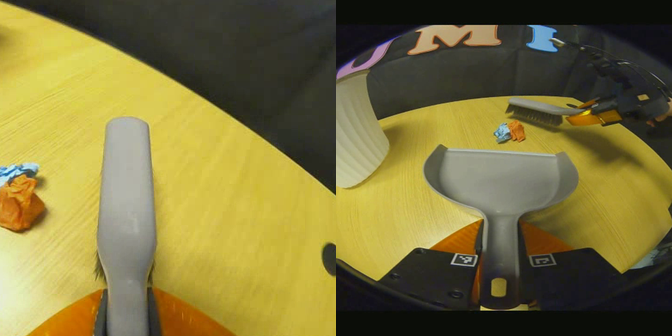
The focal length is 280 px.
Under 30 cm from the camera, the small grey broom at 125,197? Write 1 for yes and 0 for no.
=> 1
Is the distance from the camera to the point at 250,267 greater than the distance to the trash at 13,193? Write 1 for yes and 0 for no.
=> 1
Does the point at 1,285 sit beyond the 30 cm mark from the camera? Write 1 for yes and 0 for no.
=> 0
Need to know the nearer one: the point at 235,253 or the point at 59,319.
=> The point at 59,319, by the look of it.
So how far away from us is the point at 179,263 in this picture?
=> I'd estimate 23.4 cm.
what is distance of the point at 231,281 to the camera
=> 24.3 cm.
